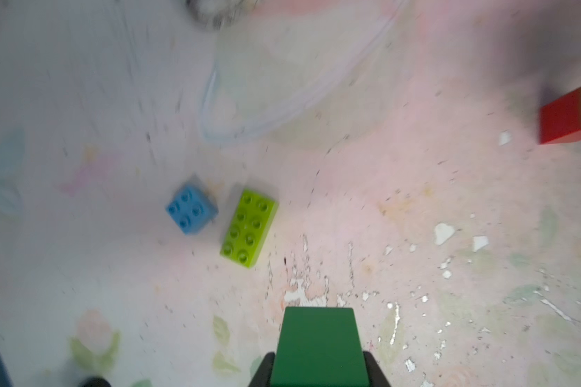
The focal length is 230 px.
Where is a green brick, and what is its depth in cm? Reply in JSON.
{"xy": [319, 383], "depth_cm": 7.1}
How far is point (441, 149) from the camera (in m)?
0.218
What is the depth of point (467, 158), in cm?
21.7
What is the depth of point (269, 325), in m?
0.234
